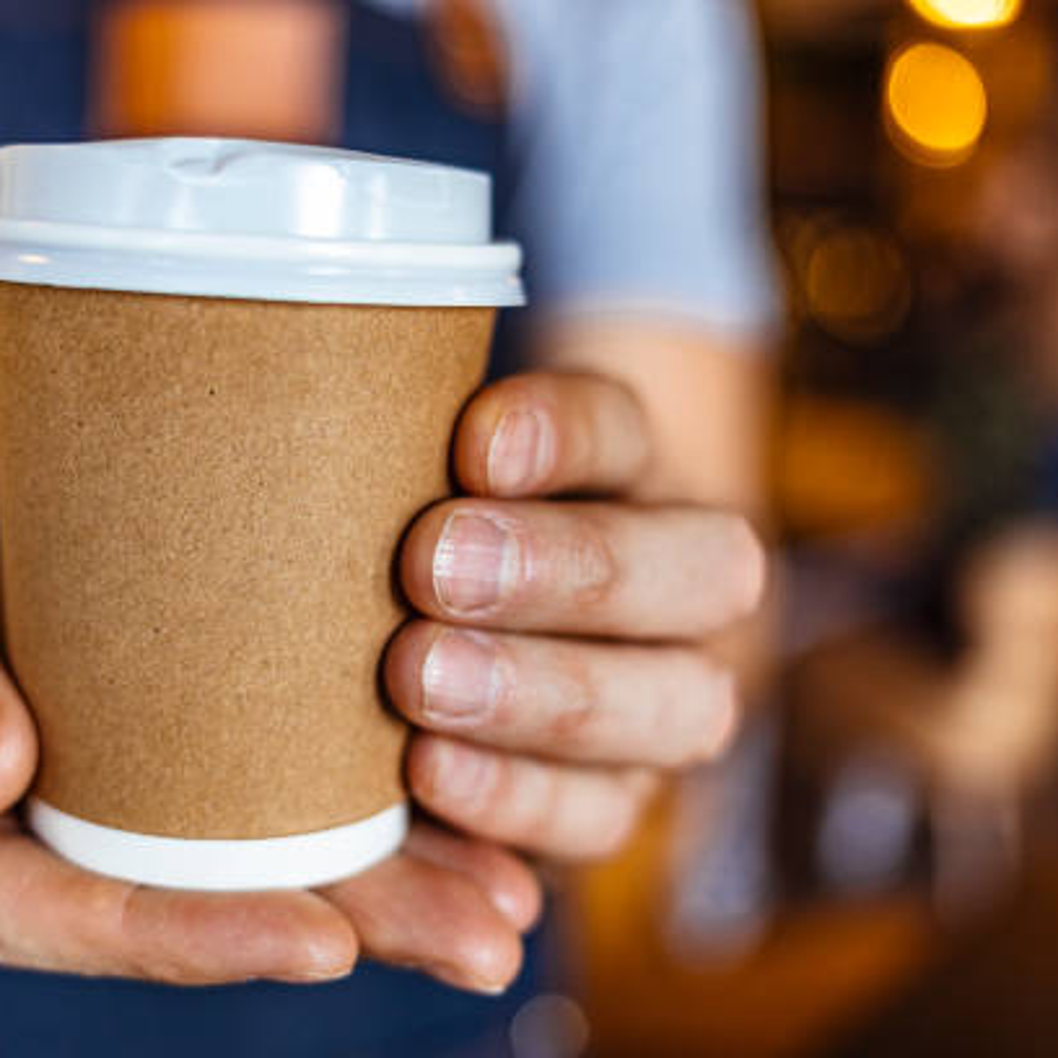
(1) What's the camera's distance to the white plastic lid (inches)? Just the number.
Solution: 10.8
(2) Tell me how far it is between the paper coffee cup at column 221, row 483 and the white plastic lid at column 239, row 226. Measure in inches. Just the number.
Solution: 1.5
